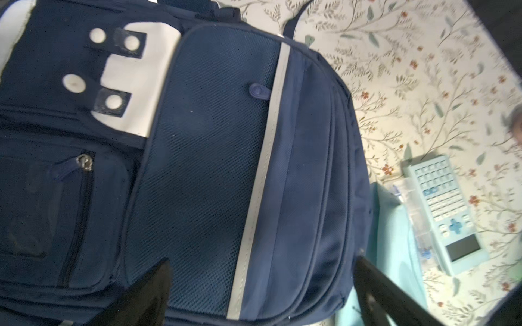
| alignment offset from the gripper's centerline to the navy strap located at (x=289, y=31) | 5.0 cm right; 13.4 cm up |
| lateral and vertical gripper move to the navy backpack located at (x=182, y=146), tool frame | 6.4 cm left; 3.1 cm up |
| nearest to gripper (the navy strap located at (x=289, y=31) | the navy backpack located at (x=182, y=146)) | navy backpack |
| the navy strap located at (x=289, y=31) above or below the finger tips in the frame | above |
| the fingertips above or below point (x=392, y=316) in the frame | above |
